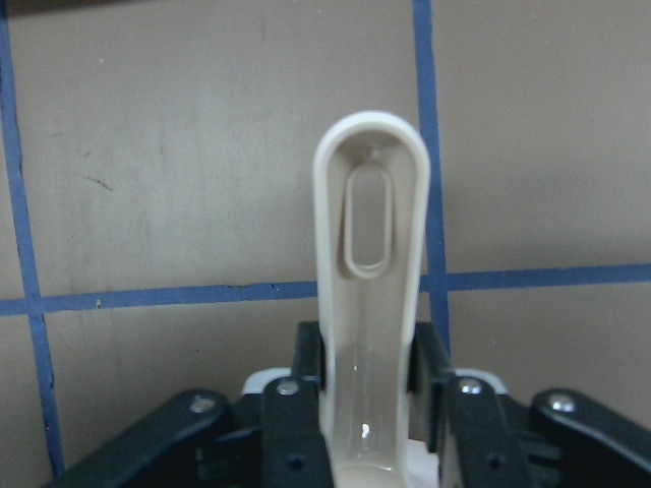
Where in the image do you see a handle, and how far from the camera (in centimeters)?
(371,253), 25.1 centimeters
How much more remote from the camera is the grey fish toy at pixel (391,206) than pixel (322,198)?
no grey fish toy in view
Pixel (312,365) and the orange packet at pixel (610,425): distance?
not in view
